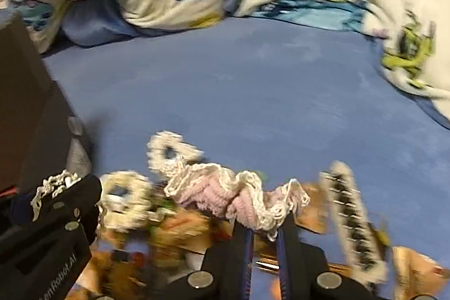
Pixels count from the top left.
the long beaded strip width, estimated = 1.2 in
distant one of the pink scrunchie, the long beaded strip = the long beaded strip
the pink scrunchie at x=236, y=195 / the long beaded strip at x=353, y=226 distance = 7.1 in
